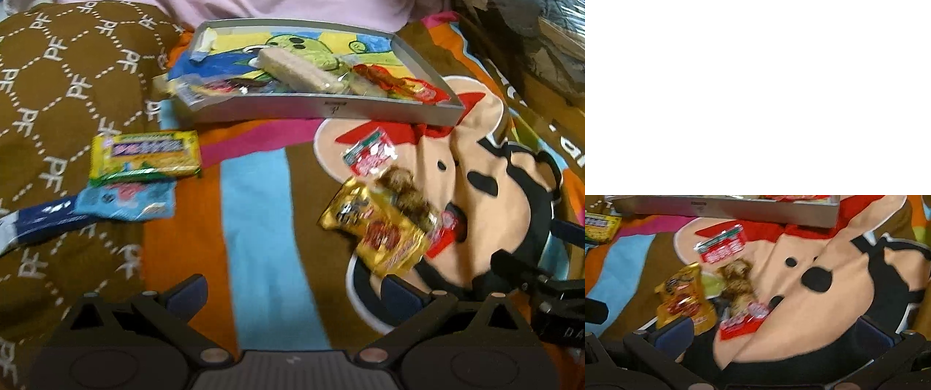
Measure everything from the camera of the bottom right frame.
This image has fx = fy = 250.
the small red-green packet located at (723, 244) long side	6.2 cm
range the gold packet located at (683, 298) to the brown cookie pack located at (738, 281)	6.3 cm
